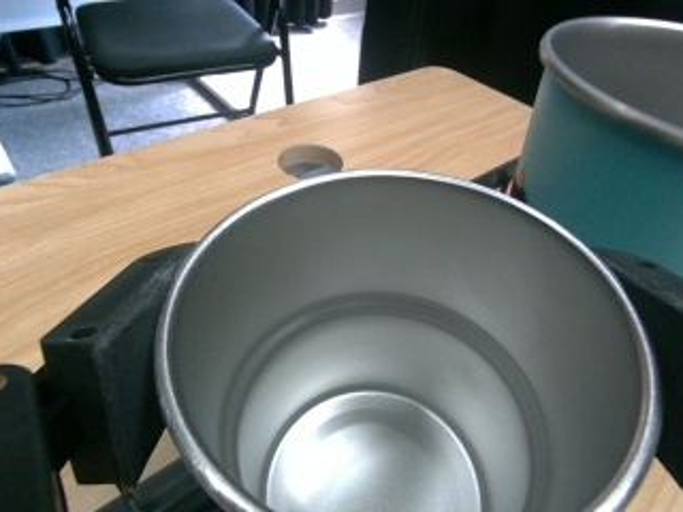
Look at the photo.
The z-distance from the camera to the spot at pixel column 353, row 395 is one hundred fourteen millimetres.
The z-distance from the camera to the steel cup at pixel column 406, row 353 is one hundred ten millimetres.
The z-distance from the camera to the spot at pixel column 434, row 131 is four hundred eleven millimetres.
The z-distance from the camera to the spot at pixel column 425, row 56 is one thousand three hundred thirty-four millimetres.
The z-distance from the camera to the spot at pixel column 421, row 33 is one thousand two hundred eighty-five millimetres.
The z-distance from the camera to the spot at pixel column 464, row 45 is one thousand three hundred forty-one millimetres.
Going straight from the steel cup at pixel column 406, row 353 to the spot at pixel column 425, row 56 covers one thousand three hundred eighty-two millimetres.
